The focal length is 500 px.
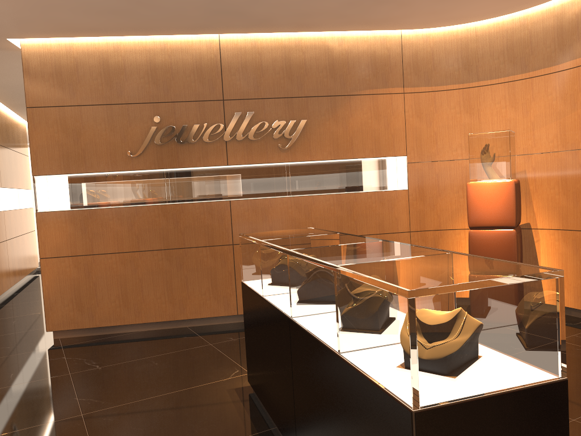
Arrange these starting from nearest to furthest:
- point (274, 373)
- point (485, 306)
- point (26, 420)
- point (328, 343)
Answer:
point (485, 306), point (328, 343), point (274, 373), point (26, 420)

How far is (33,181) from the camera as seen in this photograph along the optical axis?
5.56 m

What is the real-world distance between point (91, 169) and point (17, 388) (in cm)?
241

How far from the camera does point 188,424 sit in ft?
11.2

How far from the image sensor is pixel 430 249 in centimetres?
239

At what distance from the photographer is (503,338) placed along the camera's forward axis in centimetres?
164

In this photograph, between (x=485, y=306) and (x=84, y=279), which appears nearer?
(x=485, y=306)

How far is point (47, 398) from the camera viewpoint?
4.00 meters

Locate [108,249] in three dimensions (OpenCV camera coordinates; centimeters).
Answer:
(-206, 36, 569)

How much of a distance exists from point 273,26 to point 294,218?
2.15 m

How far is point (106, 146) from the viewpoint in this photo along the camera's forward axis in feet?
18.5

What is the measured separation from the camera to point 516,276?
1.64 meters

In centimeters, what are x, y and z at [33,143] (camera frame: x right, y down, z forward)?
(-283, -81, 554)

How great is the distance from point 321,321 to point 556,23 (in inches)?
185

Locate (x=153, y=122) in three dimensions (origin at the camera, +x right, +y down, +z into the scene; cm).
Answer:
(-155, -107, 568)

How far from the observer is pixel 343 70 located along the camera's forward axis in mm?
5909

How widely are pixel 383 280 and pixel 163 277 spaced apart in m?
4.47

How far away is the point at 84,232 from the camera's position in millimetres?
5649

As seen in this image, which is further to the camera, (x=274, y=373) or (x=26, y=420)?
(x=26, y=420)

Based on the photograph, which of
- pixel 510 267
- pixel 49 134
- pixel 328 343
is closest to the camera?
pixel 510 267

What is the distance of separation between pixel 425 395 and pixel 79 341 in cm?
493

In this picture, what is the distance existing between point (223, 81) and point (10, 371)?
3.67 metres

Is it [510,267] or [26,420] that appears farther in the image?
[26,420]
